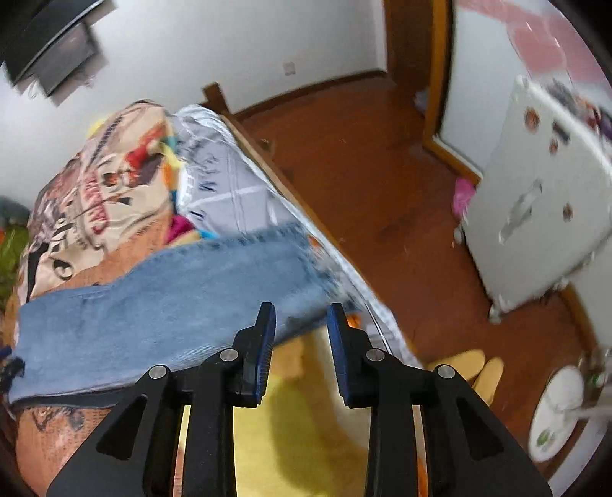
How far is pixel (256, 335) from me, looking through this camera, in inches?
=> 3.6
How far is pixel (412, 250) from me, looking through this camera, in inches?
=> 29.6
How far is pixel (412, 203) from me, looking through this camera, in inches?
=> 33.1
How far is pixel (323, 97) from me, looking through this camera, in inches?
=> 55.5
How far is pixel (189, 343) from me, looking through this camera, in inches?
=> 6.5
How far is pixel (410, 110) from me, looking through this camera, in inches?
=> 47.0
